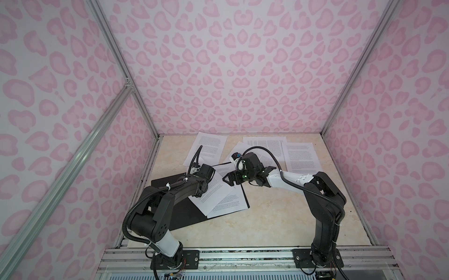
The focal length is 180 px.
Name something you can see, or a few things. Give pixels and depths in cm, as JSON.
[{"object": "aluminium frame diagonal bar", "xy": [93, 140], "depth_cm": 67.6}]
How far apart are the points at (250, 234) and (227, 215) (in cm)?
14.2
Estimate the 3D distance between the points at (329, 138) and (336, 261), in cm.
77.2
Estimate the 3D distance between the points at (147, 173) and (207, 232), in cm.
53.0
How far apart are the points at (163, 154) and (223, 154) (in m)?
0.391
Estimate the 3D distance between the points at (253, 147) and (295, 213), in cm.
39.7
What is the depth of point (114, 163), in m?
0.851
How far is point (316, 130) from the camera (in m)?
1.263
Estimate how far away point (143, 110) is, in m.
1.079
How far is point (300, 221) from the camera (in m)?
0.858
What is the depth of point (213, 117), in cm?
116.1
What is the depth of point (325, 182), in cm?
52.7
